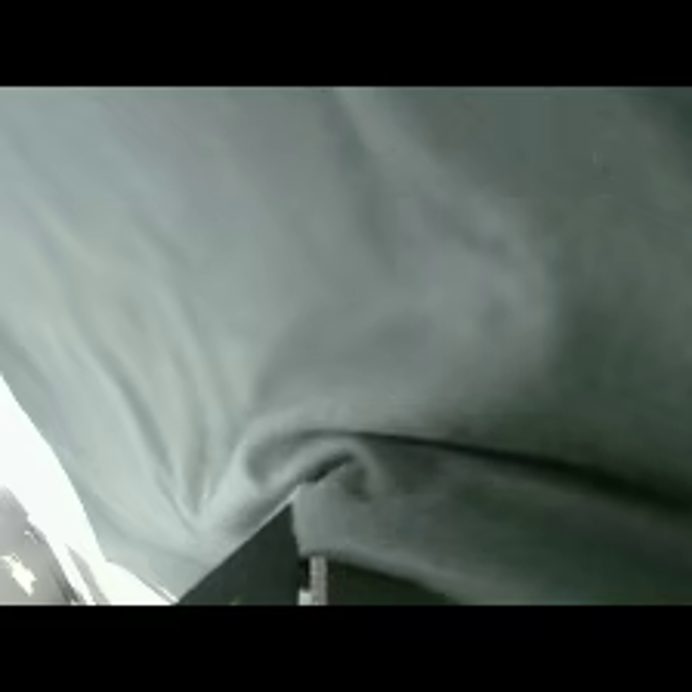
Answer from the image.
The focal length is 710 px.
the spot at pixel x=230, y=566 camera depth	14.6 centimeters
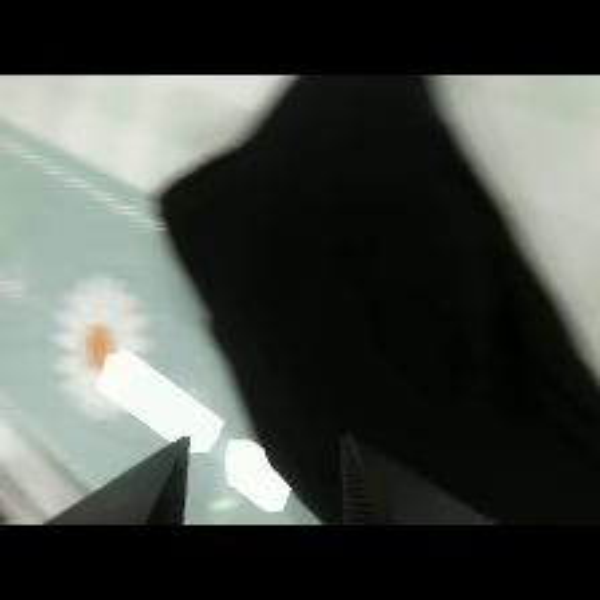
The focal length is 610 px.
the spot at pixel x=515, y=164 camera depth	30.4 centimeters
